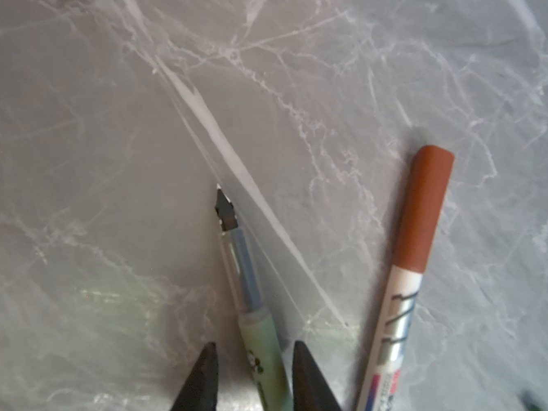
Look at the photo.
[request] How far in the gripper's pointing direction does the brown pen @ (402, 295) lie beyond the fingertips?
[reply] Around 0.010 m to go.
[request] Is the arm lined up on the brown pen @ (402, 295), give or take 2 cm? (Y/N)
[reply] N
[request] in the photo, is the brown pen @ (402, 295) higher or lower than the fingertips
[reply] In the photo, the brown pen @ (402, 295) appears higher than the fingertips.
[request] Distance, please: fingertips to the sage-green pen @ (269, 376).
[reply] I'd put it at 0.007 m.
